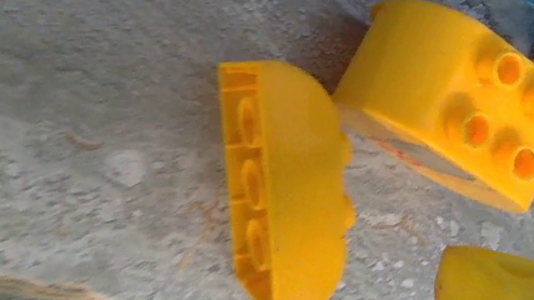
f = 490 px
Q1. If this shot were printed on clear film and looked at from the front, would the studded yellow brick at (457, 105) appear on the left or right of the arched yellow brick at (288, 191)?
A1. Right.

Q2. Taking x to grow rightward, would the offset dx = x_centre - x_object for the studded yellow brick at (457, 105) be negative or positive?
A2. Negative.

